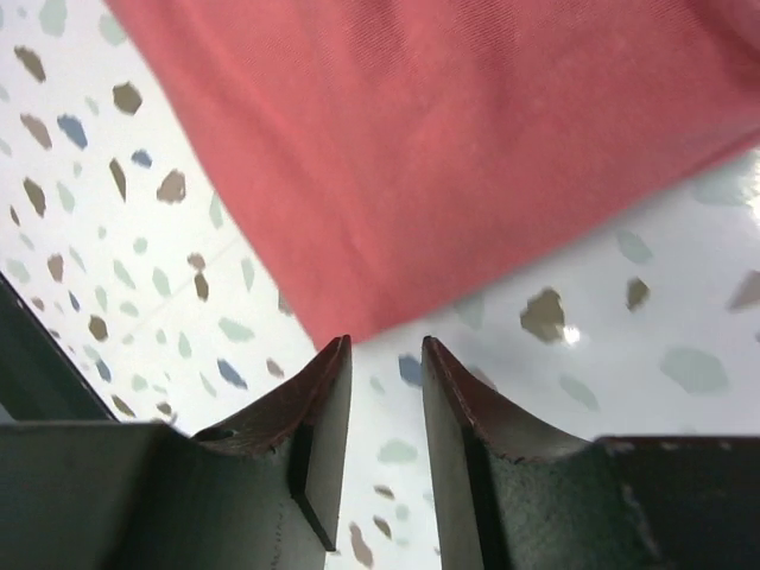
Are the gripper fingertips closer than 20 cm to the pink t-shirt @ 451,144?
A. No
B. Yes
B. Yes
